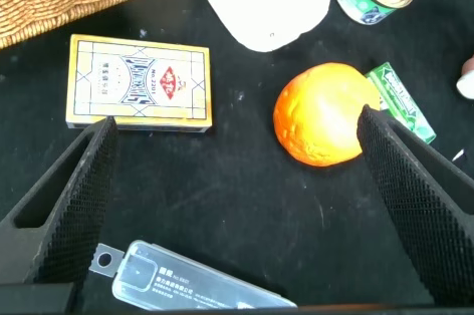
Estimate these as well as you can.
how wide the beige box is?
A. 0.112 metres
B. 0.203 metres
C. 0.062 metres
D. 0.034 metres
C. 0.062 metres
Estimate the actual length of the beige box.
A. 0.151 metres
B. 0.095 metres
B. 0.095 metres
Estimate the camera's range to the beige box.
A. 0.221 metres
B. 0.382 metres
A. 0.221 metres
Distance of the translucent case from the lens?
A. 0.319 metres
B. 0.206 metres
B. 0.206 metres
